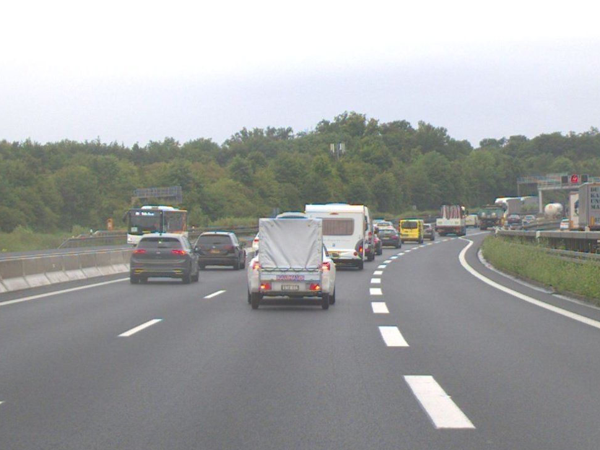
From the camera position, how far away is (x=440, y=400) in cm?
1926

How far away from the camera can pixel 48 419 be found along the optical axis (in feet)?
56.4

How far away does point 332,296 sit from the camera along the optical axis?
4086 cm

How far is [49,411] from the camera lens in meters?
18.0

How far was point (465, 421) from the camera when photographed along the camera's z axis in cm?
1705

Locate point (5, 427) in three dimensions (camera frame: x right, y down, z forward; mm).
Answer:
(-2304, 1576, 16615)

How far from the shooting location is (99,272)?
63.6m

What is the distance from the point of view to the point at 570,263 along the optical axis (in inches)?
2475

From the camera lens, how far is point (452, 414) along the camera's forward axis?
699 inches

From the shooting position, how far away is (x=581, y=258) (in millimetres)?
61654
